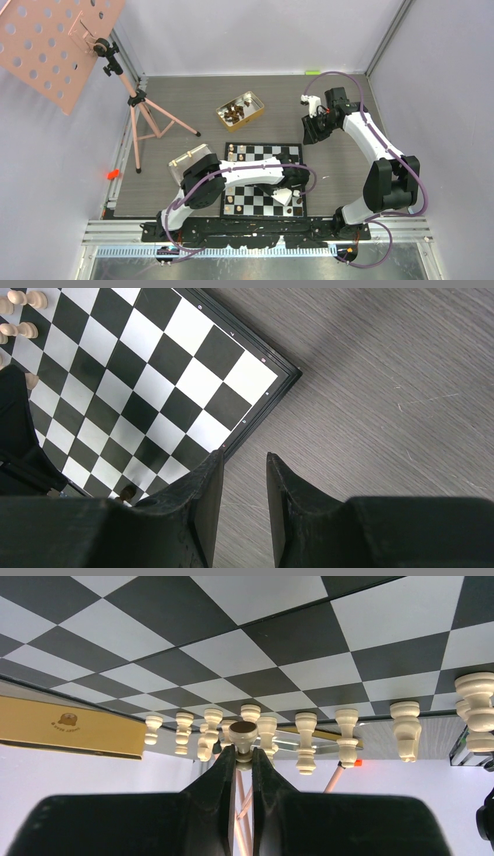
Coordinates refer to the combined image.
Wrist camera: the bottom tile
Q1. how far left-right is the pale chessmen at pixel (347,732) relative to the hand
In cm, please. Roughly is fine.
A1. right: 8 centimeters

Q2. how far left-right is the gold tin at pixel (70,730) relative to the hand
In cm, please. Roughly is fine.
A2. left: 22 centimeters

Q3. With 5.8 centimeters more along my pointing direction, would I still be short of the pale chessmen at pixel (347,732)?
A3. nope

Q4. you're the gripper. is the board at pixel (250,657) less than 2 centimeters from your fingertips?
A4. nope

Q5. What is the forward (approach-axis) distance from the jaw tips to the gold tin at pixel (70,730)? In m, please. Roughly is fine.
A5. about 0.11 meters

